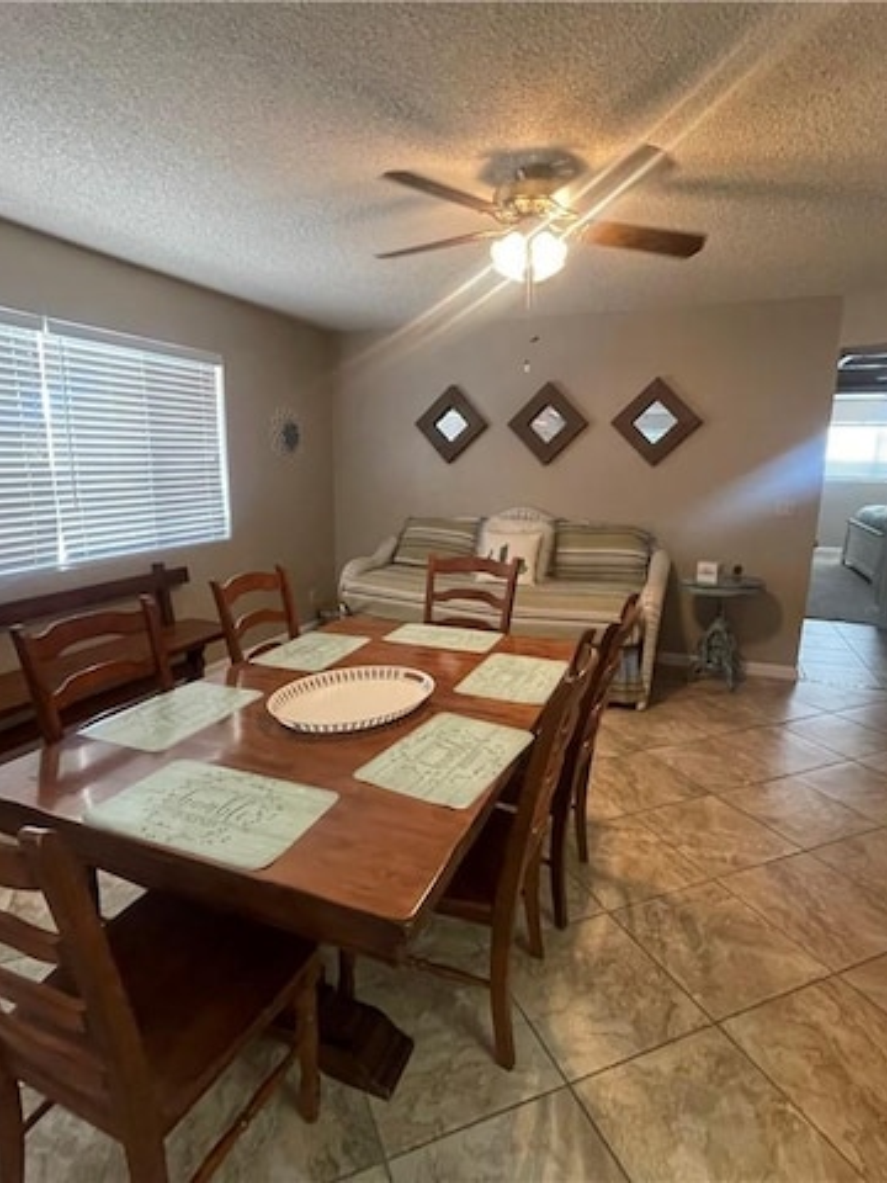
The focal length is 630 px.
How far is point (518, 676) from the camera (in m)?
1.869
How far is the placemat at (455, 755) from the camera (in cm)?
136.7
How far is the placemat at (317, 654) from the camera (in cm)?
210.7
